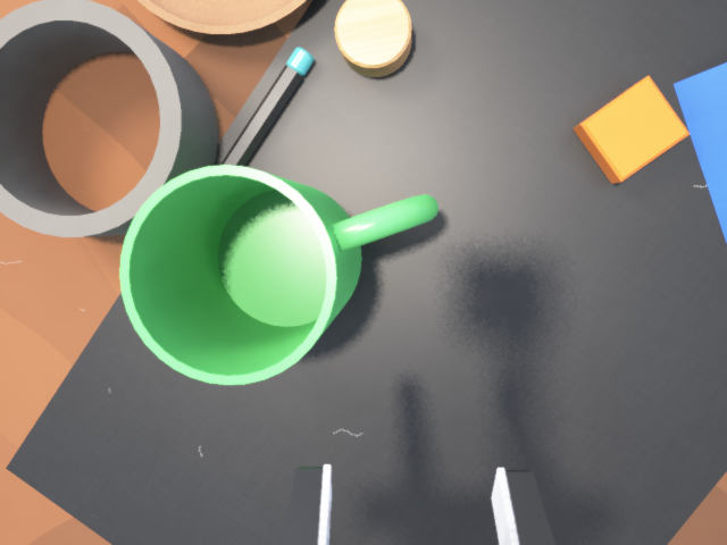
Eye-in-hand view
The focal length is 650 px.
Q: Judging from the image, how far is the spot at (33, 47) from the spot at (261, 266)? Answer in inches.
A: 5
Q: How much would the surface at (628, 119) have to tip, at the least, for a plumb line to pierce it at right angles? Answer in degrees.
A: 0
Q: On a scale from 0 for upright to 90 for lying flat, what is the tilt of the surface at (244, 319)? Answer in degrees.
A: 1
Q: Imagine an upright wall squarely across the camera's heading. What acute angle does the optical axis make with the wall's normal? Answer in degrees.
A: 84
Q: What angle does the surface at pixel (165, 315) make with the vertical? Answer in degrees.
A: 0
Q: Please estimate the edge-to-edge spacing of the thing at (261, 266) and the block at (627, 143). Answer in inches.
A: 3
